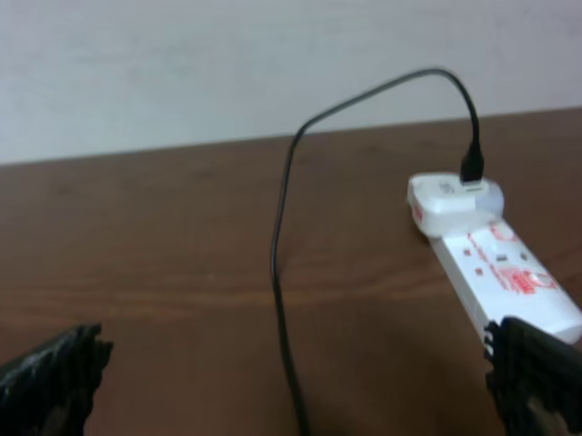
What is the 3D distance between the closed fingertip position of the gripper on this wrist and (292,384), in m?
0.183

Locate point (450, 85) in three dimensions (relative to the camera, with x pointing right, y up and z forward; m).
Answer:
(0.235, 0.196, 0.579)

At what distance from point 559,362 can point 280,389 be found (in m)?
0.215

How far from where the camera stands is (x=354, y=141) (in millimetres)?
574

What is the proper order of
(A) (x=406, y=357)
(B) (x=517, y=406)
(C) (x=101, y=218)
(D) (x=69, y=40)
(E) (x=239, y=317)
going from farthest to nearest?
(D) (x=69, y=40)
(C) (x=101, y=218)
(E) (x=239, y=317)
(A) (x=406, y=357)
(B) (x=517, y=406)

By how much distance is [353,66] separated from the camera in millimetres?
559

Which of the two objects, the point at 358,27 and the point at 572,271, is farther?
the point at 358,27

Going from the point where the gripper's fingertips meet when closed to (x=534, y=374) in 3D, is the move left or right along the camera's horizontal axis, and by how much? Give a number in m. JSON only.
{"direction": "right", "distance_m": 0.047}

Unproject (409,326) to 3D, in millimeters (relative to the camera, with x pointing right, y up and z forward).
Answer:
(87, -80, 291)

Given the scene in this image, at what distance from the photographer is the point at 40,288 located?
1.211 feet

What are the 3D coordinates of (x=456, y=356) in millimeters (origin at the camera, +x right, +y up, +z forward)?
(112, -94, 267)

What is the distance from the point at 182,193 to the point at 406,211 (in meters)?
0.272

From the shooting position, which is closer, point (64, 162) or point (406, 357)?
point (406, 357)

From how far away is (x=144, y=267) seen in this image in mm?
381

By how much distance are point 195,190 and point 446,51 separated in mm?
399

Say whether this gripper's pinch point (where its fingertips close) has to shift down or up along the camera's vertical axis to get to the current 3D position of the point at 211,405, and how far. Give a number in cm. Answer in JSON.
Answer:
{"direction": "down", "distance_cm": 8.8}

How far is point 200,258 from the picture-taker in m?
0.383

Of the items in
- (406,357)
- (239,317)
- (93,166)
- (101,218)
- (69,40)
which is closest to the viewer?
(406,357)

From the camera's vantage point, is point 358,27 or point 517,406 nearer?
point 517,406

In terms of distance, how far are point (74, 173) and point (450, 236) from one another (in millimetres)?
526

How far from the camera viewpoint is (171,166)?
56.6cm

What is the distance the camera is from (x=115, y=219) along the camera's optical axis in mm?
460

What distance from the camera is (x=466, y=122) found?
0.588 m

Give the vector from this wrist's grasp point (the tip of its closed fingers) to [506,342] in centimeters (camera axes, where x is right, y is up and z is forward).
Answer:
(4.7, 0.8, -1.1)

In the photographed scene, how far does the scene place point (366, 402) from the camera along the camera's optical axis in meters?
0.246

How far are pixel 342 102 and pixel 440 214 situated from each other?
31.7 cm

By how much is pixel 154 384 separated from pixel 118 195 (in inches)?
12.02
